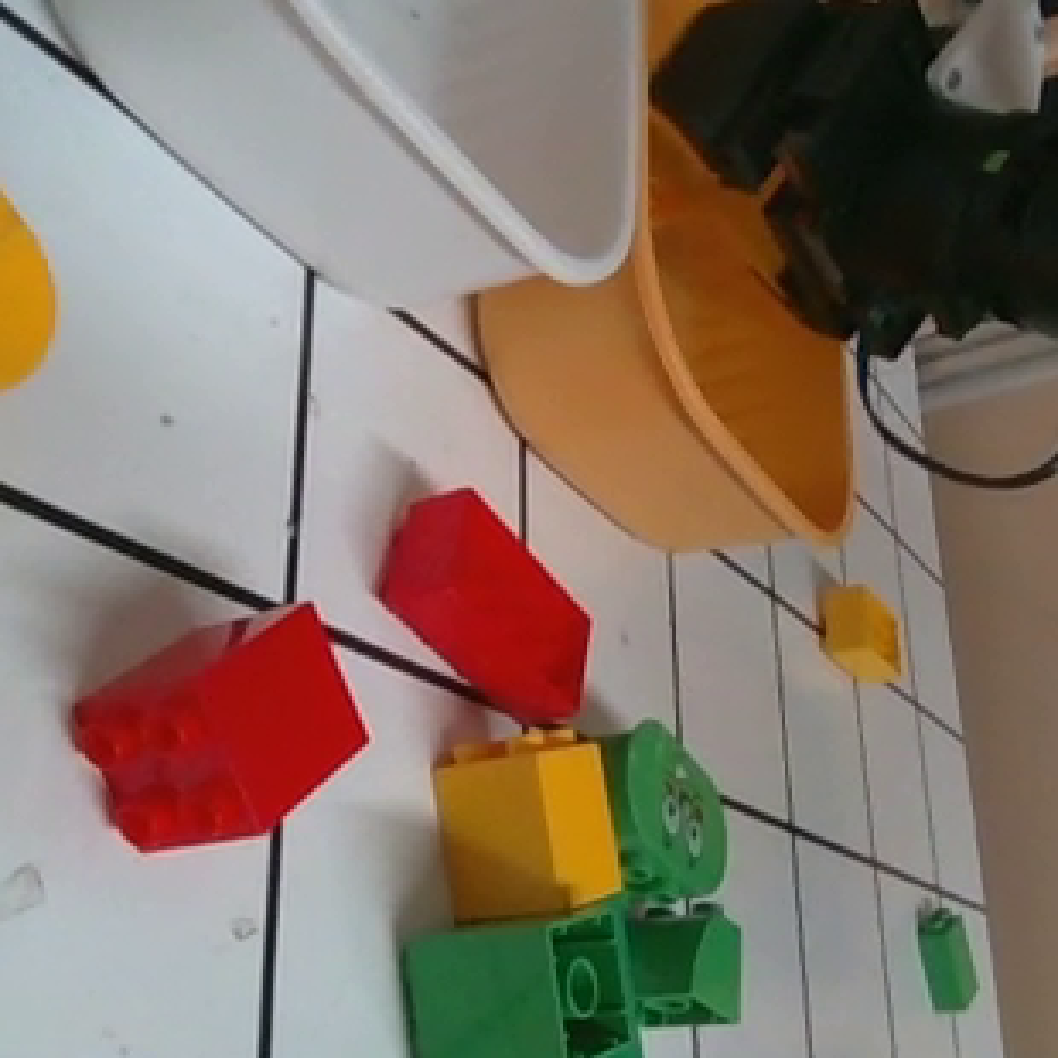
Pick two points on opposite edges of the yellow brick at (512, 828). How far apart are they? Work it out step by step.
Actual size ≈ 4.2 cm
Edges: (445, 840), (610, 813)
Size in the image = √((610 - 445)² + (840 - 813)²) = 167 px
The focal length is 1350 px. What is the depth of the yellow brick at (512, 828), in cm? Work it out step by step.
Depth = focal length · actual size / size in the image = 1350 · 4.2 / 167 = 34.0 cm
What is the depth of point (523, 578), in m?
0.352
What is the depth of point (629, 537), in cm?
46.9
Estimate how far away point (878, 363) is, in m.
0.832
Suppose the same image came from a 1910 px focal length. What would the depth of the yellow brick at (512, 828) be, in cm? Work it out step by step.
Depth = focal length · actual size / size in the image = 1910 · 4.2 / 167 = 48.0 cm
